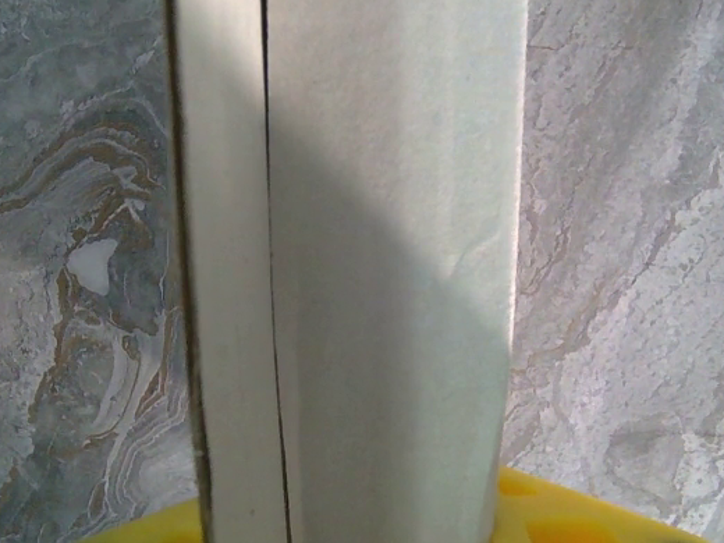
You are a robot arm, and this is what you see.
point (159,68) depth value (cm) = 19.7
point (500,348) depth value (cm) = 6.0
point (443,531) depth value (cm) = 6.2
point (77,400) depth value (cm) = 21.2
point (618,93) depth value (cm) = 18.7
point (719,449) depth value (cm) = 19.7
